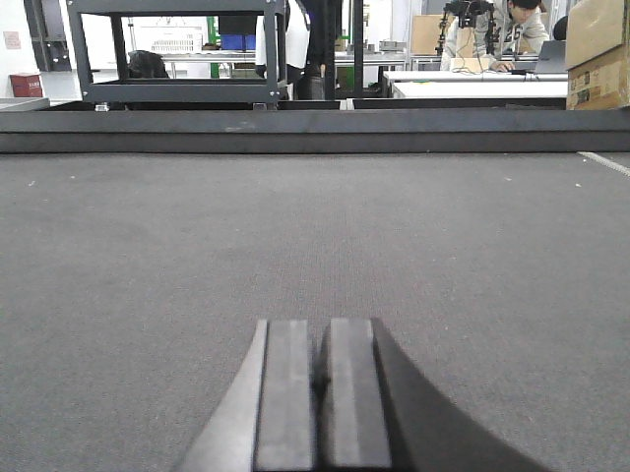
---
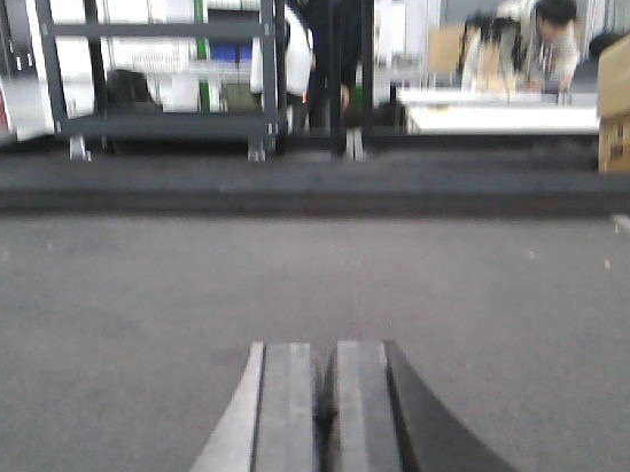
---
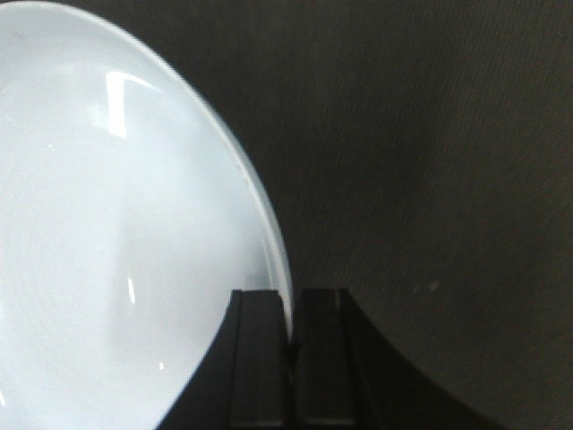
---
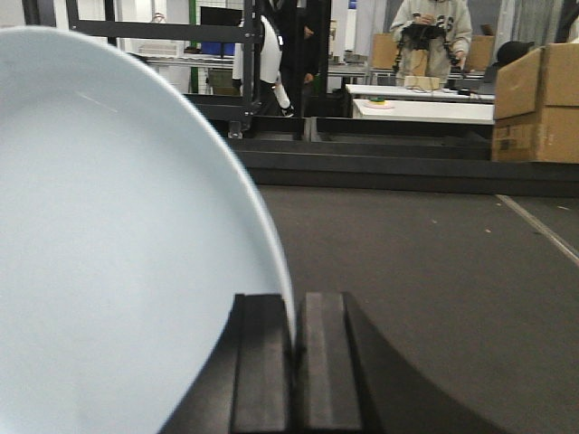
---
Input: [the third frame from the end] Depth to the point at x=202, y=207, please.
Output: 97.8cm
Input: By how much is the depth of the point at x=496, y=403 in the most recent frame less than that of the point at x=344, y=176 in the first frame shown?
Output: 34.3cm
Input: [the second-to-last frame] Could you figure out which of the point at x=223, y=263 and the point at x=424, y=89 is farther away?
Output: The point at x=424, y=89
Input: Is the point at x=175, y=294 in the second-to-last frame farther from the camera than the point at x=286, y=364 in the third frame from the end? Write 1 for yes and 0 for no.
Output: 1
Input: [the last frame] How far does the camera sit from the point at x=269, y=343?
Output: 8.7cm
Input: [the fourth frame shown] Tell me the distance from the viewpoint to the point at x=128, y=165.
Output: 15.8cm
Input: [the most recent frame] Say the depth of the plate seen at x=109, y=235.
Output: 15.9cm
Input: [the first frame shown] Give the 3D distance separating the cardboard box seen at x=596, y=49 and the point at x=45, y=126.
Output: 105.8cm
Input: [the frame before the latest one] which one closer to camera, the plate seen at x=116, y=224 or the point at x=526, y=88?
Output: The plate seen at x=116, y=224
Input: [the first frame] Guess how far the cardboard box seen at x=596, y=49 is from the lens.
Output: 93.3cm
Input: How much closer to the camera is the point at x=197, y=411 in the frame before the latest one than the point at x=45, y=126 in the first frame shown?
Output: 86.2cm
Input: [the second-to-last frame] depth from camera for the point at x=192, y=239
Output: 14.8cm
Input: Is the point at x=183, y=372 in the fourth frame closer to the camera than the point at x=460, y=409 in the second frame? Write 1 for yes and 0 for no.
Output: 1
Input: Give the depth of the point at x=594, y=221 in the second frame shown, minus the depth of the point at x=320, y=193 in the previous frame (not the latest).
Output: 69.7cm
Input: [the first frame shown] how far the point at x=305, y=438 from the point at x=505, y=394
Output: 28.5cm
